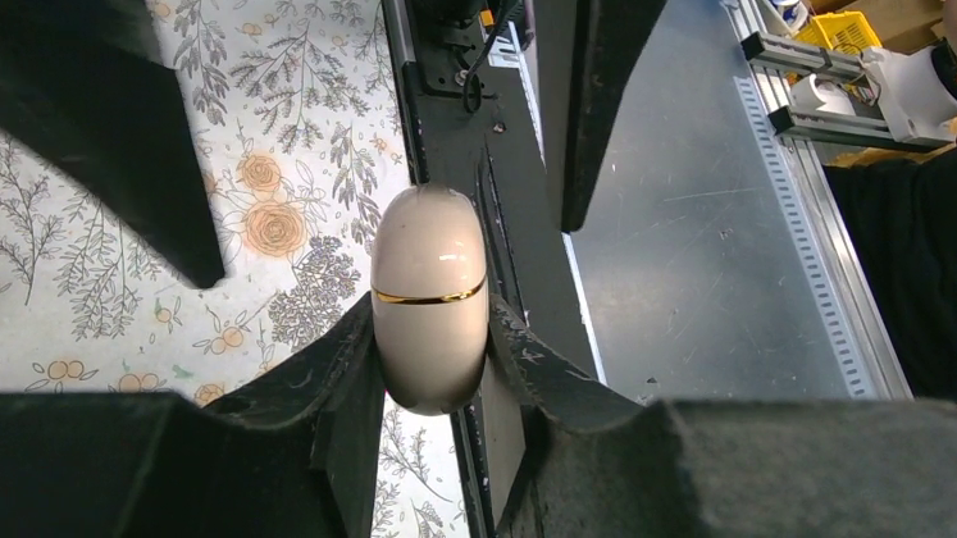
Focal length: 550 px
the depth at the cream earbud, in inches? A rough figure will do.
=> roughly 4 inches
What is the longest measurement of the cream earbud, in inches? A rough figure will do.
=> roughly 2 inches
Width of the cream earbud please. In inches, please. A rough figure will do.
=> roughly 1 inch
